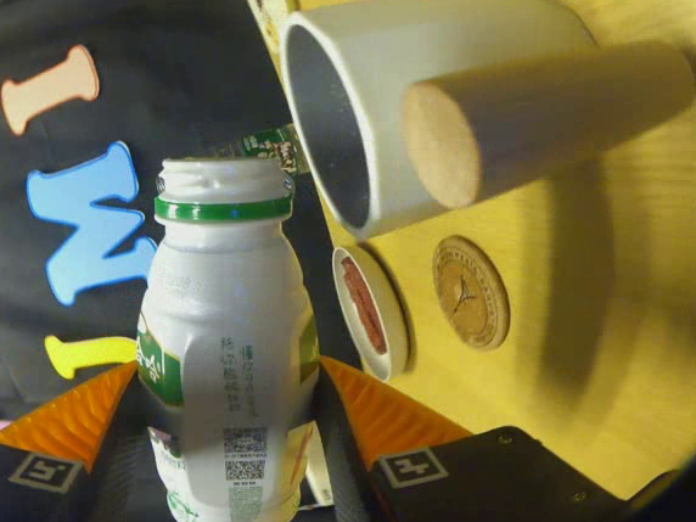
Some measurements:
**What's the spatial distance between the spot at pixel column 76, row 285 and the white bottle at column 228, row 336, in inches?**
28.7 in.

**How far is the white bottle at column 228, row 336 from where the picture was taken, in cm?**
9.5 cm.

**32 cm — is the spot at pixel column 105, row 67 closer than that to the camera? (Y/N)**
N.

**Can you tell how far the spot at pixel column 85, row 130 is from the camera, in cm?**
56.1 cm.

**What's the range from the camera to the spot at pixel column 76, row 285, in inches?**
25.2 in.

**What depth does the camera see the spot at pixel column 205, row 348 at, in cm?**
9.4 cm.

